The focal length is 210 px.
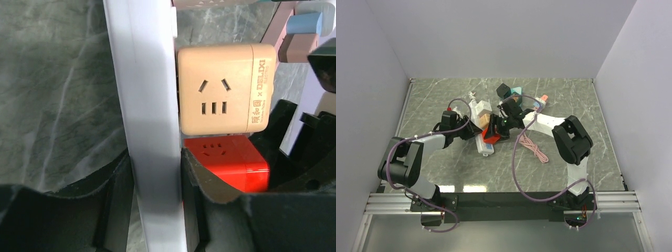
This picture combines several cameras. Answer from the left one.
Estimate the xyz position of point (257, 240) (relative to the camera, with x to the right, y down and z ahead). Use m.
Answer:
(0.014, 0.018, 0.033)

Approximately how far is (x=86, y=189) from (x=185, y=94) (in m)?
0.08

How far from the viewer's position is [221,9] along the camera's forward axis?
9.42 inches

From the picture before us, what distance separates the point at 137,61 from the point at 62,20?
66mm

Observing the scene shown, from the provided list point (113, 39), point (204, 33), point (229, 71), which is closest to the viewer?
point (113, 39)

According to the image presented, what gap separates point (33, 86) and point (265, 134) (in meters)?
0.20

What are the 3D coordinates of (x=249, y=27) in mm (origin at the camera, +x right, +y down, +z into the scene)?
(121, -147, 298)

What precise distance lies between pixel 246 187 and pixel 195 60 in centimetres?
9.6

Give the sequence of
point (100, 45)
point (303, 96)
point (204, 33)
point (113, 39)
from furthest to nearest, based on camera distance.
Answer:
point (303, 96) > point (204, 33) > point (100, 45) > point (113, 39)

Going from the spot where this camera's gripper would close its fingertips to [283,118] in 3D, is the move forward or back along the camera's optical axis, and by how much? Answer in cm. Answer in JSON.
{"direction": "forward", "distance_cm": 5.2}

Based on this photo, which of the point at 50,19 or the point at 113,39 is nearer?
the point at 113,39

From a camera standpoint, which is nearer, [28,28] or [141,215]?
[28,28]

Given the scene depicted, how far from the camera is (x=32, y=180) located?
0.445ft

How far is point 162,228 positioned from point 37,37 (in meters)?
0.14

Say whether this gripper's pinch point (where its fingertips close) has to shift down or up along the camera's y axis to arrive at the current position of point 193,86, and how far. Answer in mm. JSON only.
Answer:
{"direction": "up", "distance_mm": 42}

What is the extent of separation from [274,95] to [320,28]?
158mm

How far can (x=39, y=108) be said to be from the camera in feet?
0.42

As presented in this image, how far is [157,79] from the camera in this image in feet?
0.34

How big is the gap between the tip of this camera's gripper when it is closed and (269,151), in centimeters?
12.6

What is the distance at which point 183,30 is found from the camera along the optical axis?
20.3 centimetres

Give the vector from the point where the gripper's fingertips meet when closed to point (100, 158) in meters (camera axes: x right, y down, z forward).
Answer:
(-0.049, 0.008, 0.021)

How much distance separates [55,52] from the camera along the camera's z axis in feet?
0.42

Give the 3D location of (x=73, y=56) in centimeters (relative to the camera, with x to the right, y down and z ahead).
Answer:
(-6.2, -4.7, 13.5)

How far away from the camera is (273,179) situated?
0.678 feet

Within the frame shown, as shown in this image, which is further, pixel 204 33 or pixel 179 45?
pixel 204 33

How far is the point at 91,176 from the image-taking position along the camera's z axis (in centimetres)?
9.0

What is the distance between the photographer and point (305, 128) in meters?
0.20
